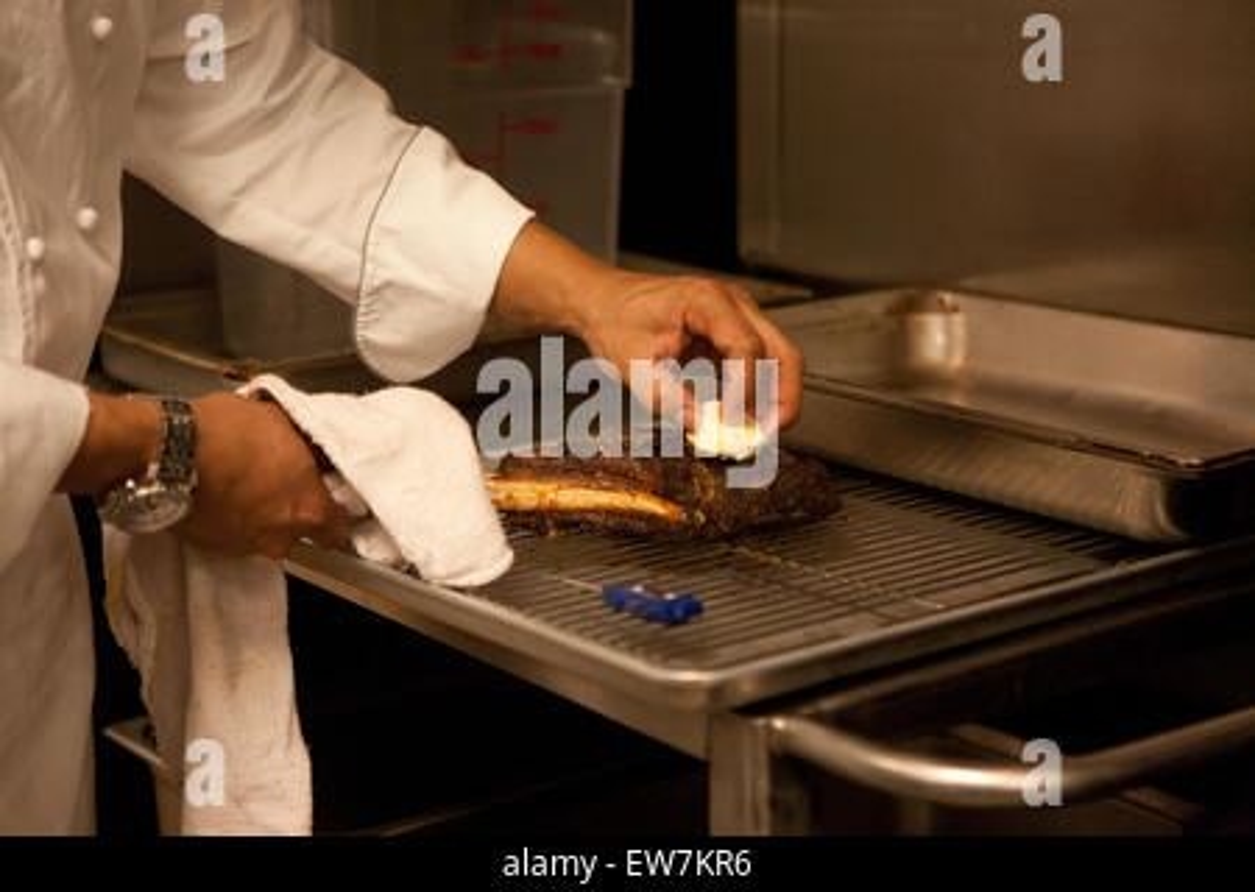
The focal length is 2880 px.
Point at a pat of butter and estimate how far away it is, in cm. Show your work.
Location: (723, 436)
Opposite edges: (698, 425), (759, 447)
Size in the image = √((759 - 698)² + (447 - 425)²) = 65 px
Real size ≈ 5.4 cm
Depth = focal length · real size / size in the image = 2880 · 5.4 / 65 = 239.3 cm
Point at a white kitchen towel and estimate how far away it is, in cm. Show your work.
Location: (246, 600)
Opposite edges: (168, 829), (442, 400)
Size in the image = √((442 - 168)² + (829 - 400)²) = 509 px
Real size ≈ 39.7 cm
Depth = focal length · real size / size in the image = 2880 · 39.7 / 509 = 224.6 cm
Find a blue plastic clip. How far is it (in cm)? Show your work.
Location: (653, 603)
Opposite edges: (603, 592), (701, 611)
Size in the image = √((701 - 603)² + (611 - 592)²) = 100 px
Real size ≈ 7.3 cm
Depth = focal length · real size / size in the image = 2880 · 7.3 / 100 = 210.2 cm
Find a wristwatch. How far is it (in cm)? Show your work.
Location: (157, 480)
Opposite edges: (132, 533), (191, 408)
Size in the image = √((191 - 132)² + (533 - 408)²) = 138 px
Real size ≈ 10.1 cm
Depth = focal length · real size / size in the image = 2880 · 10.1 / 138 = 210.8 cm
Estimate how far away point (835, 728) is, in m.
1.984
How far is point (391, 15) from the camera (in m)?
2.859
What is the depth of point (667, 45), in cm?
333.3
